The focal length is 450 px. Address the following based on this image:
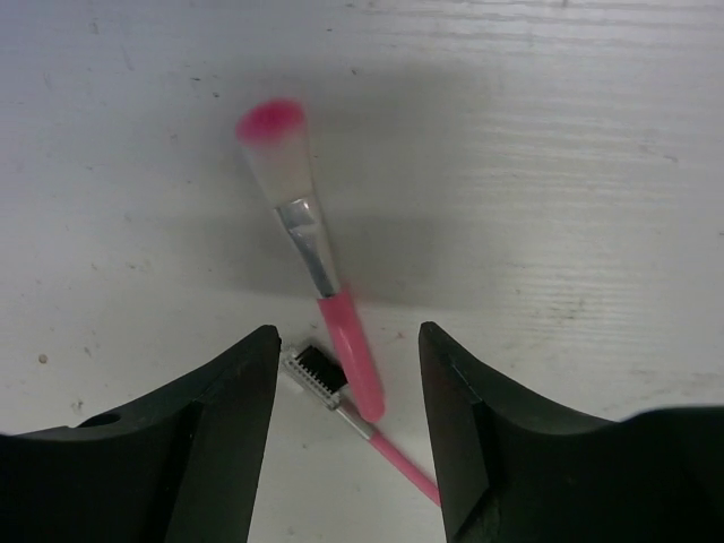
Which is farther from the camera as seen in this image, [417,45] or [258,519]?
[258,519]

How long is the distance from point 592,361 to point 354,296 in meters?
0.089

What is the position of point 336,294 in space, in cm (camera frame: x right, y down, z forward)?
(-1.0, 0.7, 15.8)

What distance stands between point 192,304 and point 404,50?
0.386ft

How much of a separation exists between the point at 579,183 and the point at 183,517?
0.134 m

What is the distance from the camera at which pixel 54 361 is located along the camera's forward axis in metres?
0.193

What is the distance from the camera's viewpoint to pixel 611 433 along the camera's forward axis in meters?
0.039

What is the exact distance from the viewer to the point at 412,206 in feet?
0.480

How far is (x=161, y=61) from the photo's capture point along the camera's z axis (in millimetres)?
137

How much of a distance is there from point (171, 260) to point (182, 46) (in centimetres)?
7.3

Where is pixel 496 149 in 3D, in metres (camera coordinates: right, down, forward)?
(0.040, -0.038, 0.136)

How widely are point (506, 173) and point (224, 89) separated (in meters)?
0.091

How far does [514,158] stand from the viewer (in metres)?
0.136

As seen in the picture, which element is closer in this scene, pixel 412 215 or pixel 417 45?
pixel 417 45

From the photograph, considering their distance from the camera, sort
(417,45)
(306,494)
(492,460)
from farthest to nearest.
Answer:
(306,494)
(417,45)
(492,460)

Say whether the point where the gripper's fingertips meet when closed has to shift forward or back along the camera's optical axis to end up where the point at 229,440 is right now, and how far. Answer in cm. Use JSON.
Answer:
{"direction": "back", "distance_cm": 5.7}

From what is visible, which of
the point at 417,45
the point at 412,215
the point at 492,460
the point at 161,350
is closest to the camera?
the point at 492,460

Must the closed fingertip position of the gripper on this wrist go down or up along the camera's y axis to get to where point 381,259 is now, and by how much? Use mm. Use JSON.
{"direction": "up", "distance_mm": 24}

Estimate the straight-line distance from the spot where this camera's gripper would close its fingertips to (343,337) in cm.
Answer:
1.4

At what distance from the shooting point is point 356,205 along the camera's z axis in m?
0.148

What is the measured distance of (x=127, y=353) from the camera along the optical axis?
0.187 metres

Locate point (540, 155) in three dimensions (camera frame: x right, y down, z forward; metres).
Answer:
(0.053, -0.036, 0.135)

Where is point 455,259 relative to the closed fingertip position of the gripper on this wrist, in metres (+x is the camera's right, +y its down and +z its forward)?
(0.036, -0.024, 0.003)

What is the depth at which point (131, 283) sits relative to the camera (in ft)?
0.563

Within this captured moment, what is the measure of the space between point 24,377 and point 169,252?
0.341 ft

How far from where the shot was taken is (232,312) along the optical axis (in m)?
0.171
